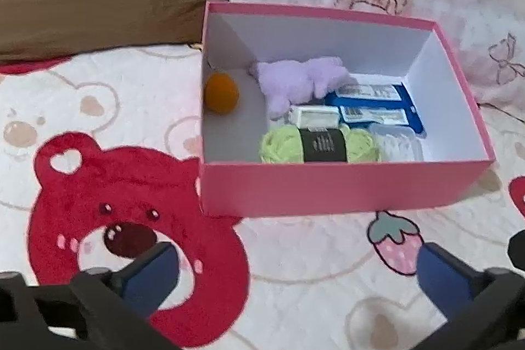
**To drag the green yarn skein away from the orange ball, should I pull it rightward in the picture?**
yes

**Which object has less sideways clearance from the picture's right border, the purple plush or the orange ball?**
the purple plush

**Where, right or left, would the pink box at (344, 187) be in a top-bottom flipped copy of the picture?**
right

